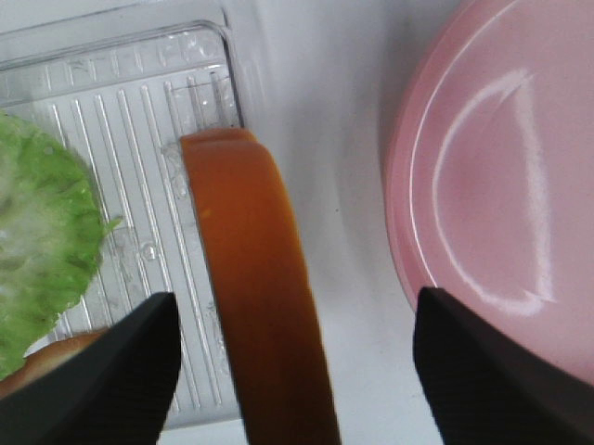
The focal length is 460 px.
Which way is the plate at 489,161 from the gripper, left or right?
Right.

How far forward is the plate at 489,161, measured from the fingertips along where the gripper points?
9.7 cm.

